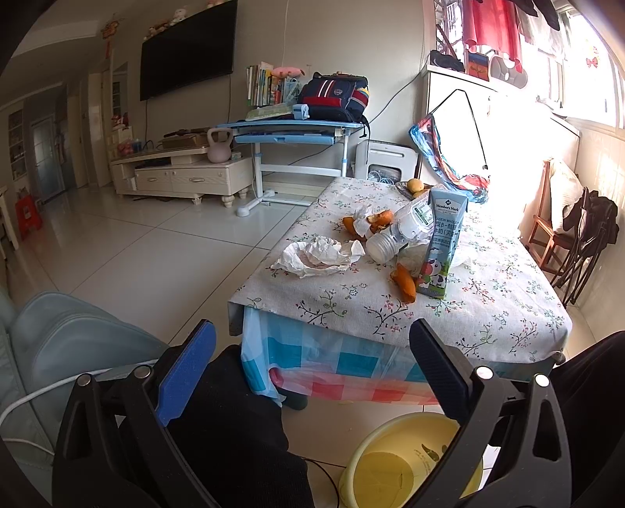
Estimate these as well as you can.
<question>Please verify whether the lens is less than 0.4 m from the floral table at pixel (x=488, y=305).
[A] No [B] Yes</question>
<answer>B</answer>
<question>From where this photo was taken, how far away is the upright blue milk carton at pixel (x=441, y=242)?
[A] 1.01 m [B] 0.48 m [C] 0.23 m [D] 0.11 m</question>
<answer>C</answer>
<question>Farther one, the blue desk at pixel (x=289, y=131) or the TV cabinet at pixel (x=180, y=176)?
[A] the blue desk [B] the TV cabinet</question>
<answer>B</answer>
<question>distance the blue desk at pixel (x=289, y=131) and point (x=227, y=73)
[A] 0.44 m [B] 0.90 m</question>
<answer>B</answer>
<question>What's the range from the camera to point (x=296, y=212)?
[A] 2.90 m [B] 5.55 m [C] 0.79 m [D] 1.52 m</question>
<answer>D</answer>
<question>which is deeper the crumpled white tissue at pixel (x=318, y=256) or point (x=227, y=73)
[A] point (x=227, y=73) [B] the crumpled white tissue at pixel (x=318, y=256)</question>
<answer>A</answer>
